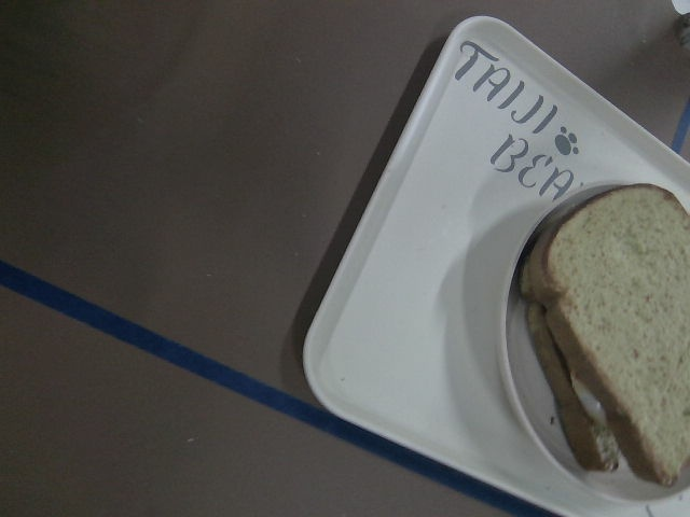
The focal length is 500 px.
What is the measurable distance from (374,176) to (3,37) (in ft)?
0.640

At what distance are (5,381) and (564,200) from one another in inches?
12.62

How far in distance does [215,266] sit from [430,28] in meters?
0.201

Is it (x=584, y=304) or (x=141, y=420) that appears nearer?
(x=141, y=420)

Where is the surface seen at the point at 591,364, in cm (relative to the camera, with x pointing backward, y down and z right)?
(-26.9, 5.5, 13.2)

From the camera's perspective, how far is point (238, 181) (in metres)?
0.264

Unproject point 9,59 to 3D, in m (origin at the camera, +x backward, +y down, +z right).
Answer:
(-0.235, -0.095, -0.159)

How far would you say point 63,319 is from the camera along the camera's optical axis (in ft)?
0.756

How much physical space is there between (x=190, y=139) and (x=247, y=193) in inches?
1.56

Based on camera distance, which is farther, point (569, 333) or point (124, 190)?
point (569, 333)

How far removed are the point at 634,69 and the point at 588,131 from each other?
0.077 metres

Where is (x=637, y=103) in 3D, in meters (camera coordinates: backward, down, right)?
(-0.367, -0.116, 0.215)

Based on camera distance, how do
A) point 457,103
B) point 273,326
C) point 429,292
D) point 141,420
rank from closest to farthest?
point 141,420
point 273,326
point 429,292
point 457,103

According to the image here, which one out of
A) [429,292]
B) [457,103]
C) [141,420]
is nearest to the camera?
[141,420]

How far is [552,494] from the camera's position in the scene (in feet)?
0.984

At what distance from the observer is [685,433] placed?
0.276 meters

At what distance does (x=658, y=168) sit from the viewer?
14.24 inches

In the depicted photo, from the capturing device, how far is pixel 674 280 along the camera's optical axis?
0.292m

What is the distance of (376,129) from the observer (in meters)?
0.295

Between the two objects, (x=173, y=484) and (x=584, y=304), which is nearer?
(x=173, y=484)

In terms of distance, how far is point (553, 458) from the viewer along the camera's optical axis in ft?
0.958

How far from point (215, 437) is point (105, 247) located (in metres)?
0.106

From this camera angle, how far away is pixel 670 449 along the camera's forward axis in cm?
27.2
